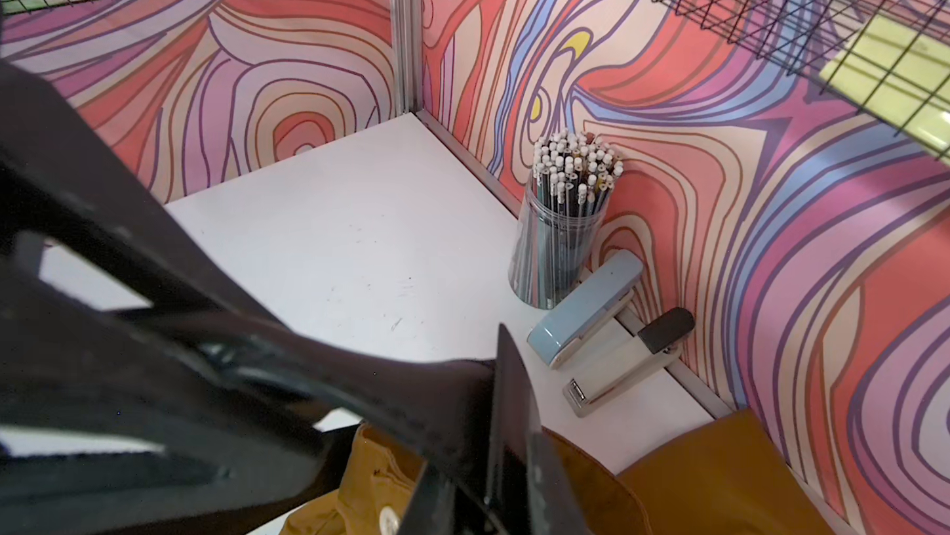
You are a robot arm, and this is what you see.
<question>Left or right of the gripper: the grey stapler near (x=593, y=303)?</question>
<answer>right</answer>
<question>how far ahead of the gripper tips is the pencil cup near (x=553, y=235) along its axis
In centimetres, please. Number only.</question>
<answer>32.4</answer>
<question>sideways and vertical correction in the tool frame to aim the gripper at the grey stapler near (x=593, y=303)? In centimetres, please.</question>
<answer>right by 9.6 / down by 20.6</answer>
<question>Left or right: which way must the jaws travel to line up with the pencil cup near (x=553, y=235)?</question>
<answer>right</answer>
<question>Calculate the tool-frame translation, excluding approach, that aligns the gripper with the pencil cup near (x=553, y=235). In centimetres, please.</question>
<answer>right by 5.0 / down by 13.2</answer>
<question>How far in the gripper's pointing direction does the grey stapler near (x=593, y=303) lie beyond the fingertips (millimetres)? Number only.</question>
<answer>316</answer>
